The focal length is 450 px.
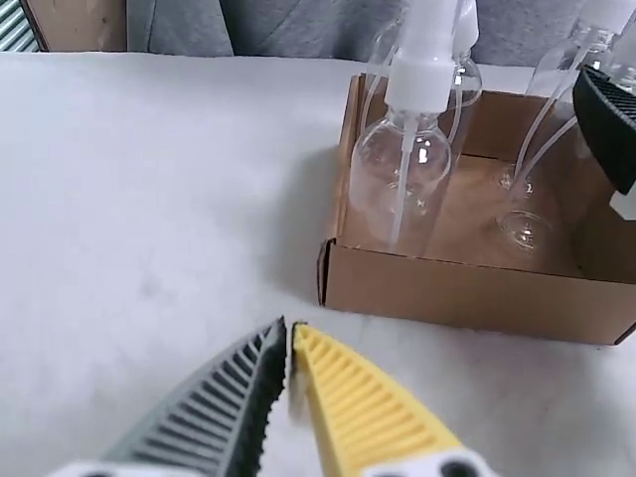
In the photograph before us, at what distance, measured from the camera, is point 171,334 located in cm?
21.7

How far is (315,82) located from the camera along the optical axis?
38.5 cm

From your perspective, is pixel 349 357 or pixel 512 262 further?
pixel 512 262

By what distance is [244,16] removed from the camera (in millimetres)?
415

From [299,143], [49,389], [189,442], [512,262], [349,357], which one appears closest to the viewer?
[189,442]

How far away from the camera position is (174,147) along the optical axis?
0.317 m

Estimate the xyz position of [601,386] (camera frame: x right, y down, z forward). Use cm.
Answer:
(13.1, 6.8, 20.8)

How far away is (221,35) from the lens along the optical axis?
0.419 meters

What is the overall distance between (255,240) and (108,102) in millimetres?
190

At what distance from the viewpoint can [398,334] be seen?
8.74 inches

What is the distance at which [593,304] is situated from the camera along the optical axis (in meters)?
0.202

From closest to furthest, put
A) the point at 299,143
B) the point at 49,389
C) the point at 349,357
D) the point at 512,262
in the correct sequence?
the point at 349,357 → the point at 49,389 → the point at 512,262 → the point at 299,143

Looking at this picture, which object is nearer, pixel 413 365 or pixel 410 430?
pixel 410 430

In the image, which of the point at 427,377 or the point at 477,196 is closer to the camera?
the point at 427,377

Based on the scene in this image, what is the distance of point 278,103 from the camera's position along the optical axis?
361 millimetres

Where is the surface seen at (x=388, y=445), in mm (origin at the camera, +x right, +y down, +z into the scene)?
(13, 38, 84)

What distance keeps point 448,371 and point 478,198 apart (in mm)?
131

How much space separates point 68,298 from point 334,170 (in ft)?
0.579

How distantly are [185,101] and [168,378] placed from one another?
23.4 centimetres

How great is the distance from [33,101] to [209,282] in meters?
0.236

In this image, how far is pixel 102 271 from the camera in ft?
0.793

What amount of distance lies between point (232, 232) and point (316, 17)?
0.829 feet

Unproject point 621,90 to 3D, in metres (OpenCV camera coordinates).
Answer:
(0.125, -0.062, 0.185)
